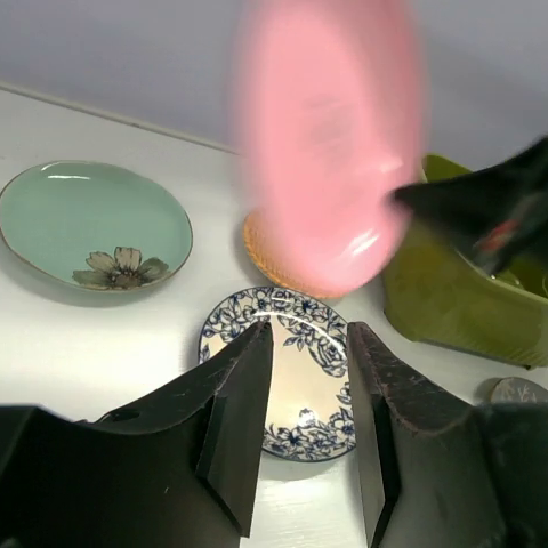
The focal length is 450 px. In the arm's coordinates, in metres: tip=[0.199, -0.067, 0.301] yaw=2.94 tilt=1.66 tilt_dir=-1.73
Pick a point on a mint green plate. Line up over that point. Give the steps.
Mint green plate: pixel (95, 225)
Spot straight below the gripper: (138, 545)
Offset right in the image ≈ -0.133 m
Offset up in the image ≈ 0.298 m
Image right, in the arm's axes = (cos(yaw), sin(yaw)) = (cos(2.94), sin(2.94)) = (-0.980, 0.200)
Image up, in the arm's axes = (-sin(yaw), cos(yaw)) = (-0.200, -0.980)
Move = offset right × image right + offset up × image up = -0.133 × (-0.980, 0.200) + 0.298 × (-0.200, -0.980) = (0.071, -0.319) m
Target = tip + move = (0.199, -0.067) + (0.071, -0.319) = (0.270, -0.386) m
Length of the move = √(0.071² + (-0.319)²) = 0.327 m
Lined up to begin with (within 0.02 m)? 0.327 ≥ 0.02, so no
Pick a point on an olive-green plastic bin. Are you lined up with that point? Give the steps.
Olive-green plastic bin: pixel (442, 301)
Spot straight below the gripper: (138, 545)
Offset right in the image ≈ 0.280 m
Offset up in the image ≈ 0.287 m
Image right, in the arm's axes = (cos(yaw), sin(yaw)) = (cos(2.94), sin(2.94)) = (-0.980, 0.200)
Image up, in the arm's axes = (-sin(yaw), cos(yaw)) = (-0.200, -0.980)
Move = offset right × image right + offset up × image up = 0.280 × (-0.980, 0.200) + 0.287 × (-0.200, -0.980) = (-0.332, -0.225) m
Target = tip + move = (0.199, -0.067) + (-0.332, -0.225) = (-0.133, -0.292) m
Length of the move = √((-0.332)² + (-0.225)²) = 0.401 m
Lined up (within 0.02 m)? 0.401 ≥ 0.02, so no
